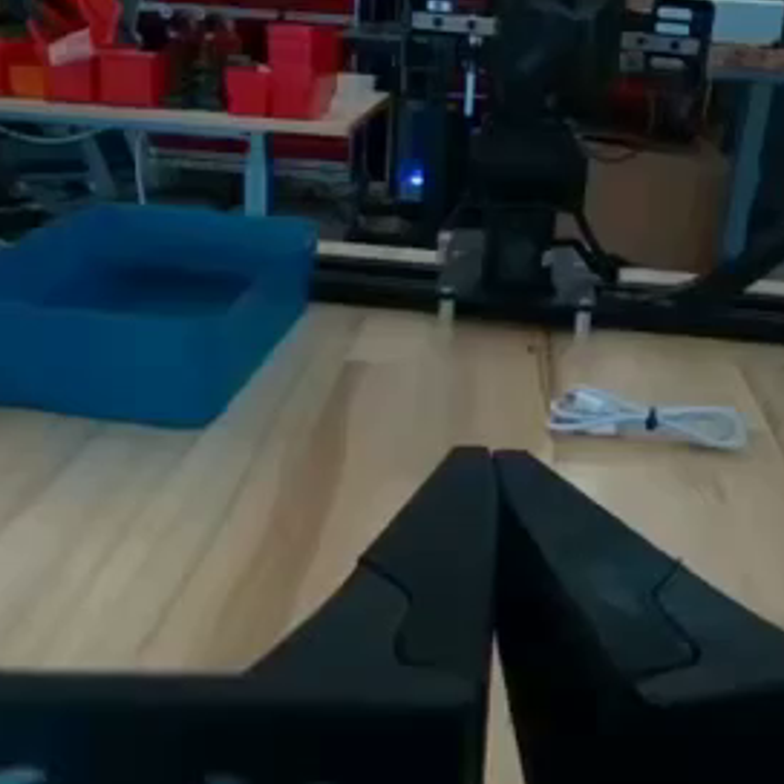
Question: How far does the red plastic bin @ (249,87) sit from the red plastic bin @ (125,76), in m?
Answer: 0.296 metres.

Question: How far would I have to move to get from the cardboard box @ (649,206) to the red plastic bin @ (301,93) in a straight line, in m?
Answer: 0.939 metres.

